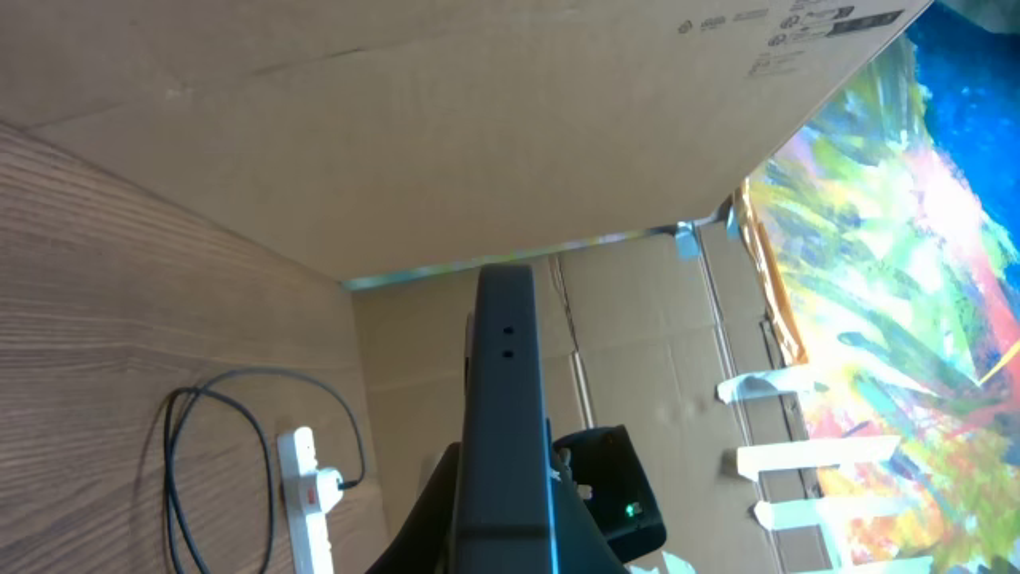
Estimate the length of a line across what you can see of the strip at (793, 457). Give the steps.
True span: about 33.3 cm
Opposite edges: (737, 465), (896, 445)
Span in pixels = sqrt((896 - 737)^2 + (465 - 445)^2) = 160 px
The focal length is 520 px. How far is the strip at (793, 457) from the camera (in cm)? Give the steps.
Distance = focal length * true span / span in pixels = 520 * 33.3 / 160 = 108.2 cm
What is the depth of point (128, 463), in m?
0.408
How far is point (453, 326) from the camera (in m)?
1.072
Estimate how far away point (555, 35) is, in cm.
40.6
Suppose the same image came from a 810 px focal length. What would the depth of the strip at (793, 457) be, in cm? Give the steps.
Distance = focal length * true span / span in pixels = 810 * 33.3 / 160 = 168.6 cm
